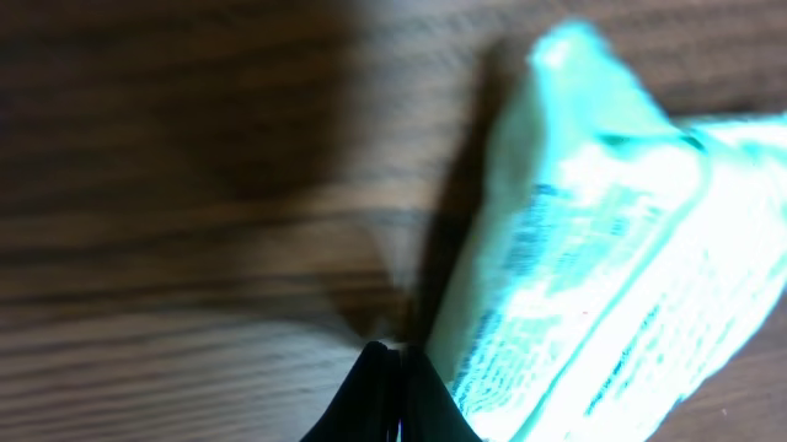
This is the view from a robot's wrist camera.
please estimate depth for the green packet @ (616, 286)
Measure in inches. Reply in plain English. The camera sees the green packet @ (616, 286) at a depth of 3.5 inches.
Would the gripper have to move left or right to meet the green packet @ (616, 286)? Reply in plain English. Compared with the jaws, the green packet @ (616, 286) is off to the right.
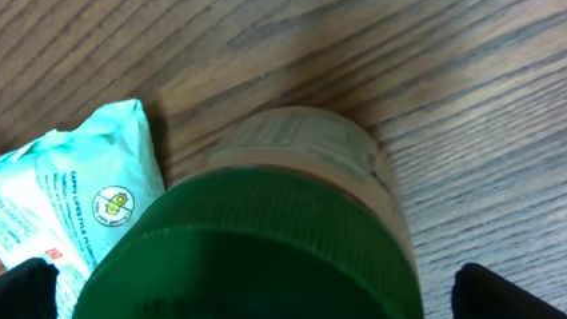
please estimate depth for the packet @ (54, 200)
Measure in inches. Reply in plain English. The camera sees the packet @ (54, 200) at a depth of 5.3 inches.
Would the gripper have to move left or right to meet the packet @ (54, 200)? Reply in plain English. Compared with the jaws, the packet @ (54, 200) is off to the left.
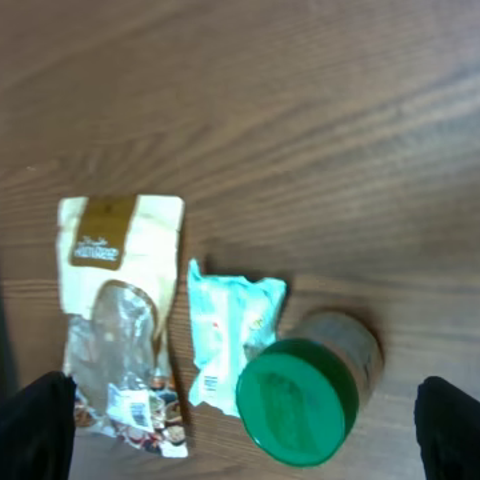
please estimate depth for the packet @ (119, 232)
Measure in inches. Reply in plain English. The camera sees the packet @ (119, 232) at a depth of 14.3 inches.
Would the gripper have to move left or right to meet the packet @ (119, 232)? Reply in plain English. Compared with the jaws, the packet @ (119, 232) is off to the left.
